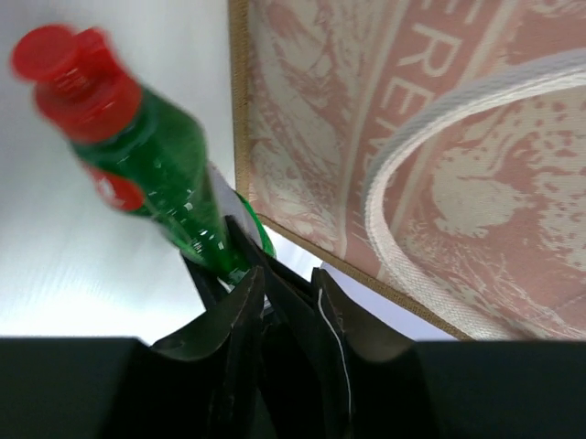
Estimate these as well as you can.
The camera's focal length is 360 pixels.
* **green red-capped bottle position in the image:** (156, 174)
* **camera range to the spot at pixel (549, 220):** 14.5 centimetres.
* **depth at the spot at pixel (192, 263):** 18.1 centimetres.
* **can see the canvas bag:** Yes.
